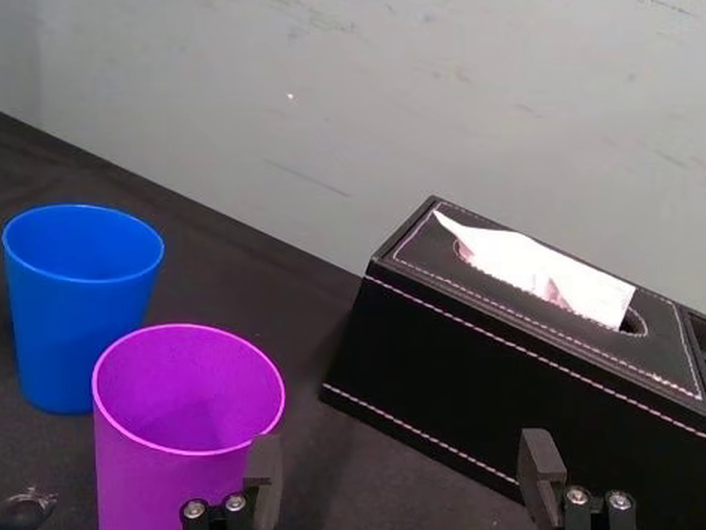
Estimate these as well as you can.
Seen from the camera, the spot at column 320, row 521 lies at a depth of 0.266m.
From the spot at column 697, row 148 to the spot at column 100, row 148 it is 0.751m.
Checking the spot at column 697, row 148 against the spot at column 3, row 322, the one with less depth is the spot at column 3, row 322.
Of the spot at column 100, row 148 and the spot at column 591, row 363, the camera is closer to the spot at column 591, row 363.
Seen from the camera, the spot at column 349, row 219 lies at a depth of 0.741m.
